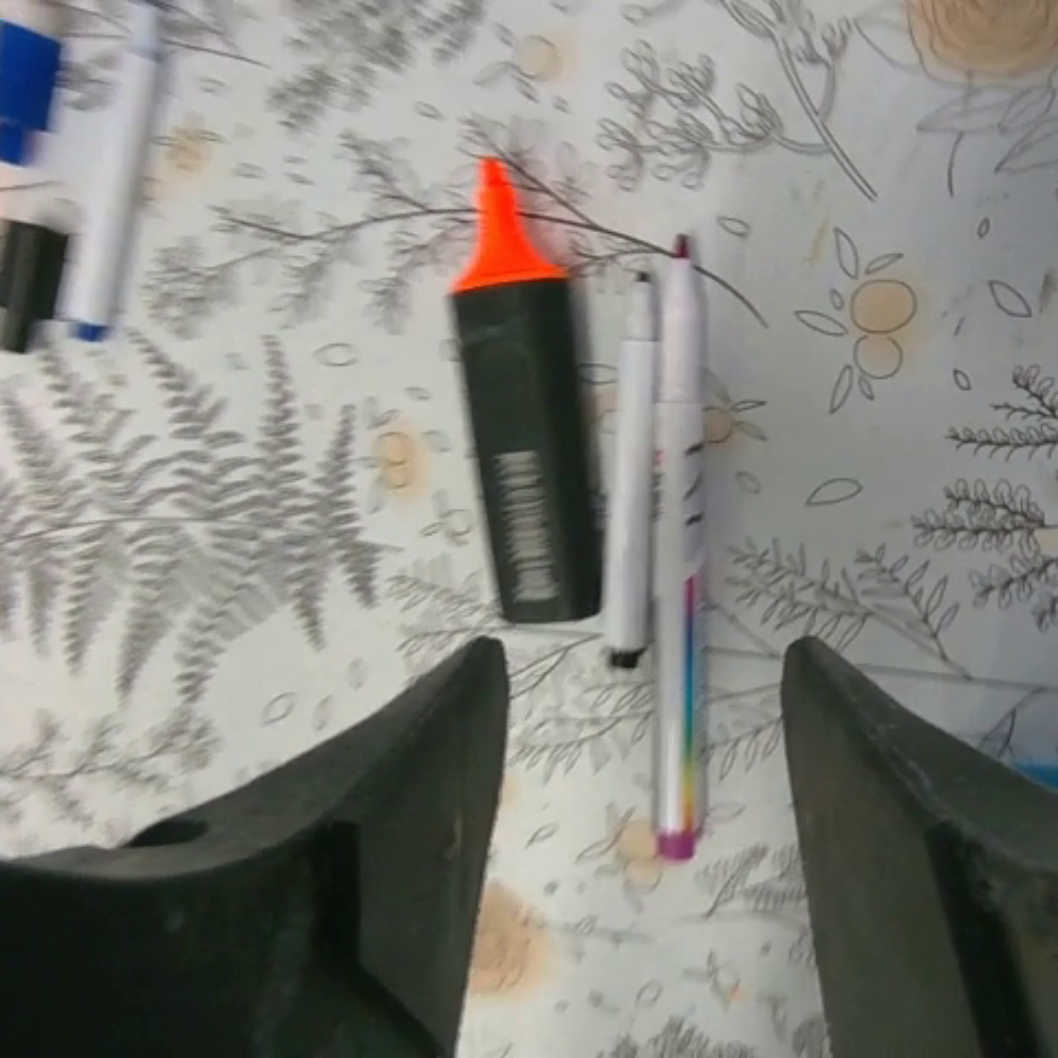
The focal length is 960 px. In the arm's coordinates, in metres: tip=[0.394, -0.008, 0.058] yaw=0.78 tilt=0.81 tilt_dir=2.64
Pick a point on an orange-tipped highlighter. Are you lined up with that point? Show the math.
Orange-tipped highlighter: at (512, 303)
Spot straight below the gripper: (730, 593)
Gap right in the picture ≈ -0.042 m
Gap up in the picture ≈ 0.061 m
Picture right, in the arm's axes = (cos(yaw), sin(yaw)) = (cos(0.78), sin(0.78)) = (0.711, 0.703)
Picture up, in the arm's axes = (-sin(yaw), cos(yaw)) = (-0.703, 0.711)
Move = gap right * picture right + gap up * picture up = -0.042 * (0.711, 0.703) + 0.061 * (-0.703, 0.711) = (-0.073, 0.014) m
Target = tip + move = (0.394, -0.008) + (-0.073, 0.014) = (0.321, 0.006) m
Length of the move = sqrt((-0.073)^2 + 0.014^2) = 0.074 m
Lined up (within 0.02 m)? 0.074 >= 0.02, so no
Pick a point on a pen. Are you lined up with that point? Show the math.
Pen: at (629, 497)
Spot straight below the gripper: (730, 593)
Gap right in the picture ≈ -0.021 m
Gap up in the picture ≈ 0.020 m
Picture right, in the arm's axes = (cos(yaw), sin(yaw)) = (cos(0.78), sin(0.78)) = (0.711, 0.703)
Picture up, in the arm's axes = (-sin(yaw), cos(yaw)) = (-0.703, 0.711)
Move = gap right * picture right + gap up * picture up = -0.021 * (0.711, 0.703) + 0.020 * (-0.703, 0.711) = (-0.029, -0.001) m
Target = tip + move = (0.394, -0.008) + (-0.029, -0.001) = (0.365, -0.009) m
Length of the move = sqrt((-0.029)^2 + (-0.001)^2) = 0.029 m
Lined up (within 0.02 m)? 0.029 >= 0.02, so no
